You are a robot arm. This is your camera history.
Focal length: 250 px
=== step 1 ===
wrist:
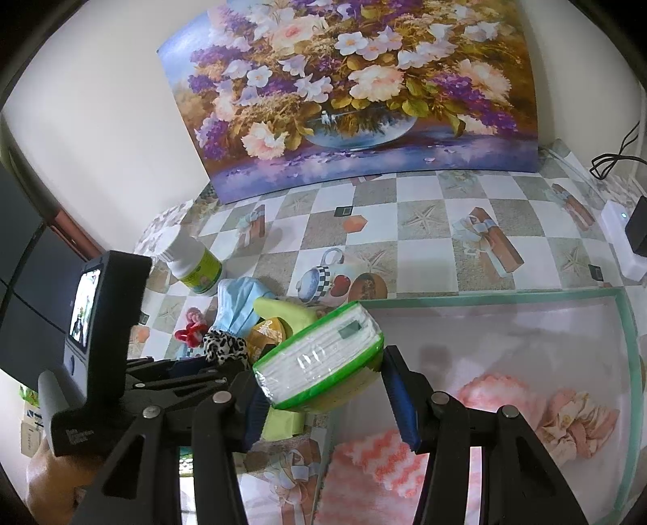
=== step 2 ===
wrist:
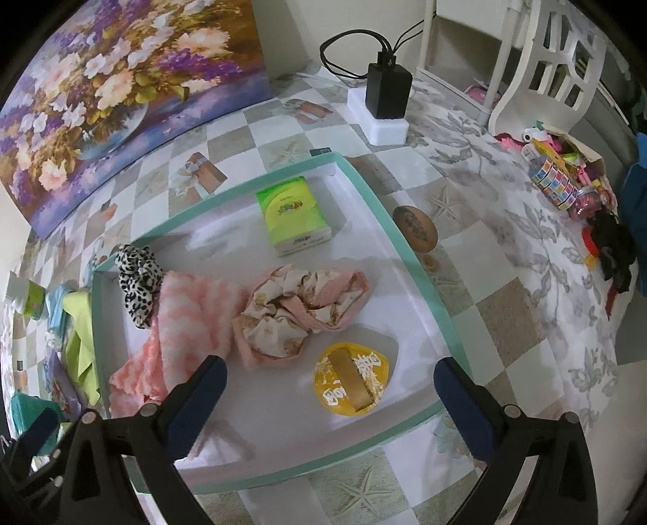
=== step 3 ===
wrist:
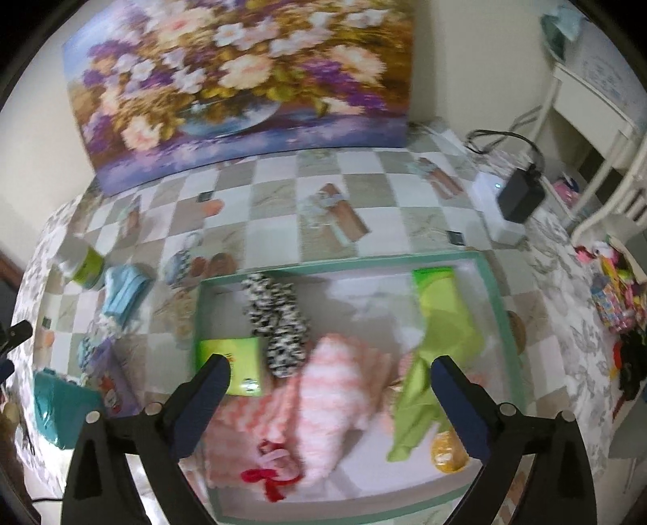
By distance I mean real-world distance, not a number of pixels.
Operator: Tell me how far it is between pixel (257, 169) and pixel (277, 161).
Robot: approximately 3.4 cm
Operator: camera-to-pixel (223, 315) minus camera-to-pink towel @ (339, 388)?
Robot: approximately 7.2 cm
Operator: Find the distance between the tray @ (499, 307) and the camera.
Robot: approximately 21.3 cm
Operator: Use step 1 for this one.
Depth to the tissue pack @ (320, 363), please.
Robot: approximately 8.4 cm
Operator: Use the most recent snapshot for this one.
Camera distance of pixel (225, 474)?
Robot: approximately 15.7 cm
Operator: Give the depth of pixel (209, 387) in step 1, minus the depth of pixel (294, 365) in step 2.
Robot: -4.6 cm
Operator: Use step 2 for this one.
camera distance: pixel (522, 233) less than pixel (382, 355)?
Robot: no
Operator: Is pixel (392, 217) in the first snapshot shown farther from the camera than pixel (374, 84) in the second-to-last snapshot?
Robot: yes
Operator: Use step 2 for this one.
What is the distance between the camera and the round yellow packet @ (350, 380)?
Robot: approximately 15.7 cm
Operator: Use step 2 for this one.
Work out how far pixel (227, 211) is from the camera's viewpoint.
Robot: approximately 22.4 cm
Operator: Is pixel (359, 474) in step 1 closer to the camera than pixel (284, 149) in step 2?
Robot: yes
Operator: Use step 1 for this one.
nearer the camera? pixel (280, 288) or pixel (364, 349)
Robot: pixel (364, 349)
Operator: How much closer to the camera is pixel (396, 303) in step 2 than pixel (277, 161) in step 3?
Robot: 15.0 cm
